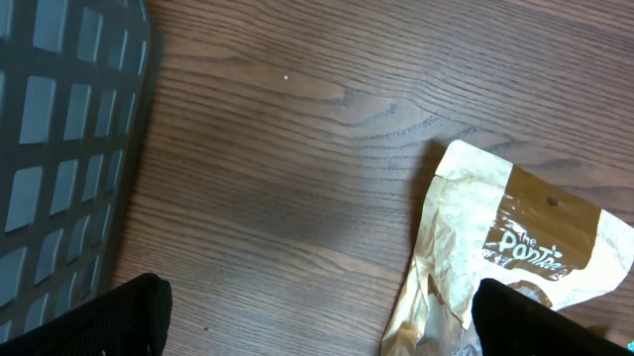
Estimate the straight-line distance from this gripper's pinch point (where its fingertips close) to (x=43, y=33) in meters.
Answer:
0.133

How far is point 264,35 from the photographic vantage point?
0.232m

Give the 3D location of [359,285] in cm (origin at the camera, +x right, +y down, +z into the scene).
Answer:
(3.3, 8.6, 26.0)

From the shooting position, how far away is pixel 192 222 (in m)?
0.254

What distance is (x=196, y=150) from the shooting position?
0.804 ft

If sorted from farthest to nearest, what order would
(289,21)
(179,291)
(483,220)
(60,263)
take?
(179,291), (289,21), (483,220), (60,263)

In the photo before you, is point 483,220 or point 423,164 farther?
point 423,164

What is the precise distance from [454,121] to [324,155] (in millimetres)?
100

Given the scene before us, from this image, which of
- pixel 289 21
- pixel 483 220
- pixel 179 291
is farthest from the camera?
pixel 179 291

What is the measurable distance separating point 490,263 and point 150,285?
19.6 centimetres

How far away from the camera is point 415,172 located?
0.245 meters

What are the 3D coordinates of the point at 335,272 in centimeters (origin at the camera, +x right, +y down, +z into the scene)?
(1.4, 7.5, 25.8)

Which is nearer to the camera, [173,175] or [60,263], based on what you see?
[60,263]

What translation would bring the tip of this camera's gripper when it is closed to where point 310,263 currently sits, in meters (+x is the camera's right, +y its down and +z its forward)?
(-0.005, 0.034, 0.162)

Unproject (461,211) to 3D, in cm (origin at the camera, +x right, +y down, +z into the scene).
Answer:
(9.2, 2.1, 20.7)

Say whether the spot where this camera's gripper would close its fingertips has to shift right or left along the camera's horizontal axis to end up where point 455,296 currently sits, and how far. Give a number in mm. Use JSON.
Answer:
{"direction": "right", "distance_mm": 91}

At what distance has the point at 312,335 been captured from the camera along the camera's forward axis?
0.267 metres

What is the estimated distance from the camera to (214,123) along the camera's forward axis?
242mm

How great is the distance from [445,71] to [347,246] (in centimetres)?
15.1

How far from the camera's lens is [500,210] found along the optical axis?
0.666ft

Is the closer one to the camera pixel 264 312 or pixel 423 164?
pixel 423 164

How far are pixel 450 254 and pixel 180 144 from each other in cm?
20.8

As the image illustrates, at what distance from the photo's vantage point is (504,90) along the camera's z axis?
0.773 ft

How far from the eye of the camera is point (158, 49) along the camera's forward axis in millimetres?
230

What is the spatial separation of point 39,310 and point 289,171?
163 millimetres

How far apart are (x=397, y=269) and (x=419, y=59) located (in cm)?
16.2

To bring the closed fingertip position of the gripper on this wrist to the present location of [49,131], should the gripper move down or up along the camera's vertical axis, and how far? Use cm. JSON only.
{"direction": "up", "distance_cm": 5.3}
